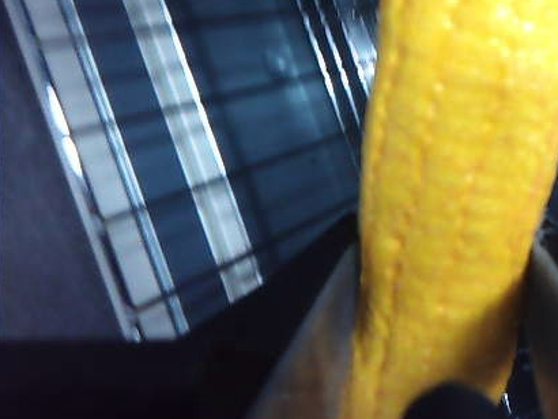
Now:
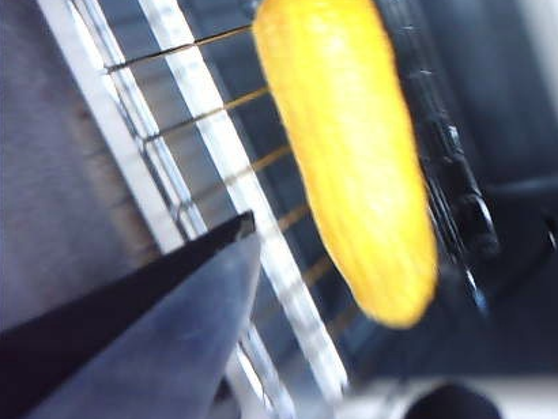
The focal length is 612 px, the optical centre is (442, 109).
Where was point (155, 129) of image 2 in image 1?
[141, 201]
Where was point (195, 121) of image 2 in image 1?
[191, 193]
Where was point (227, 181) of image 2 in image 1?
[221, 268]
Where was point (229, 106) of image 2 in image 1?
[234, 177]
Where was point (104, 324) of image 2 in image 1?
on the gripper
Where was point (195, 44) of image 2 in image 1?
[203, 108]
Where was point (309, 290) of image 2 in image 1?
on the gripper
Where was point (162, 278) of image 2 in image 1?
on the gripper
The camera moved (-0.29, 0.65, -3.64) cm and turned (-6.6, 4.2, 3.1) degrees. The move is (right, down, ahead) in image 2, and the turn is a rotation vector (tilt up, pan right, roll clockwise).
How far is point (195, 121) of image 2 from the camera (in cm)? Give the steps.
Same point in image 1: (191, 193)
Lens distortion: small
Corrected for the turn = (191, 193) rotated by (6.6, -4.2, -3.1) degrees = (143, 139)
Shift in x = 143 − 195 = -52 px
Pixels from centre = 143 − 442 = -299 px
Depth = (focal length × move right − pixels from centre × move ahead) / shift = (612 × (-0.29) − (-299) × (-3.64)) / (-52) = (-177.48 − 1088.36) / (-52) = -1265.84 / (-52) = 24.3 cm
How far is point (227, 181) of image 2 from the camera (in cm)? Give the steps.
Same point in image 1: (221, 268)
Lens distortion: small
Corrected for the turn = (221, 268) rotated by (6.6, -4.2, -3.1) degrees = (182, 211)
Shift in x = 182 − 227 = -45 px
Pixels from centre = 182 − 442 = -260 px
Depth = (focal length × move right − pixels from centre × move ahead) / shift = (612 × (-0.29) − (-260) × (-3.64)) / (-45) = (-177.48 − 946.4) / (-45) = -1123.88 / (-45) = 25.0 cm
